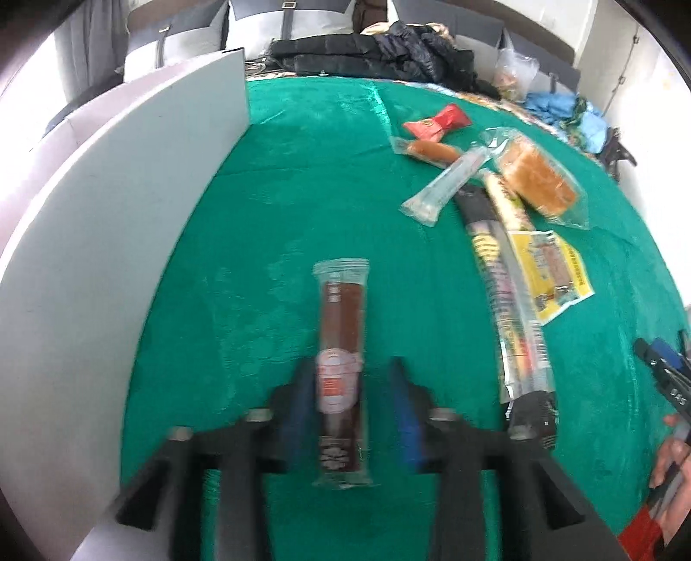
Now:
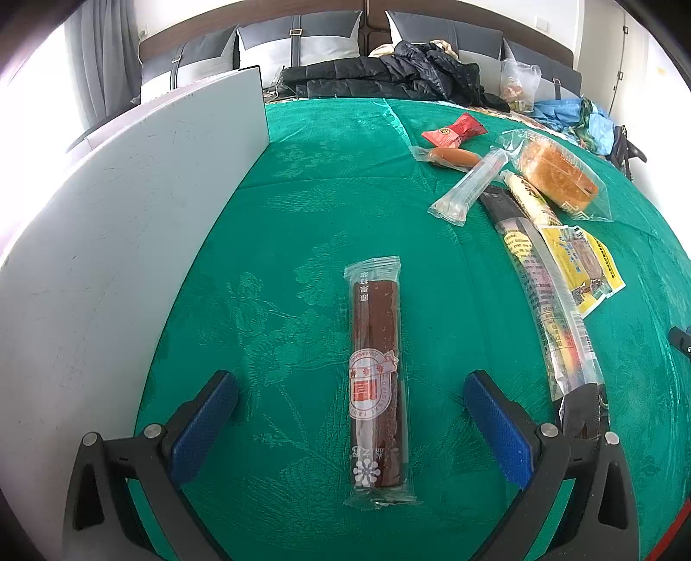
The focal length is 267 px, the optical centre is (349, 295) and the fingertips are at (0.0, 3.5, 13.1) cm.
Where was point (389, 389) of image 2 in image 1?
[355, 387]
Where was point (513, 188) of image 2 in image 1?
[490, 189]
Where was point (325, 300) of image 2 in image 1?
[295, 297]
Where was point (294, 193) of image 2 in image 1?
[270, 183]
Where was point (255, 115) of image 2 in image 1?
[235, 100]
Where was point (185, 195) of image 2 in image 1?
[164, 187]
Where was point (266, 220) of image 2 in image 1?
[242, 211]
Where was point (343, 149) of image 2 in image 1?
[323, 136]
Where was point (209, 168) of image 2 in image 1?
[188, 158]
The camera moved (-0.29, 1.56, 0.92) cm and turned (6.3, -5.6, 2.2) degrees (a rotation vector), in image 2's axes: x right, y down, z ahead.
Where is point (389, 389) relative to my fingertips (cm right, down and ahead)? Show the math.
Match in image 1: (355, 387)
Lens distortion: small
With the camera's turn undone = (355, 387) rotated by (-6.3, 5.6, -2.2) degrees = (386, 421)
Parallax in y = 421 − 389 = 32 px
Pixels from centre = 421 − 295 = 126 px
Depth = (focal length × move down − pixels from centre × move ahead) / parallax = (267 × 1.56 − 126 × 0.92) / 32 = (416.52 − 115.92) / 32 = 300.6 / 32 = 9.4 cm
Right of the camera ≈ 1.5 cm
Down from the camera ≈ 3.5 cm
From the fingertips = (right, down, depth) − fingertips = (1.5, 3.5, 9.4) − (0.0, 3.5, 13.1) = (1.5, 0.0, -3.7) cm
Between the fingers? maybe
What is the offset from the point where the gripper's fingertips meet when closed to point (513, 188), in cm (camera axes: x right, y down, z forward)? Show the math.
Match in image 1: (490, 189)
Lens distortion: too large to triangulate
Depth by eye ≈ 19.1 cm
Right of the camera ≈ 14.8 cm
Down from the camera ≈ -9.6 cm
From the fingertips = (right, down, depth) − fingertips = (14.8, -9.6, 19.1) − (0.0, 3.5, 13.1) = (14.8, -13.1, 6.0) cm
Between the fingers? no
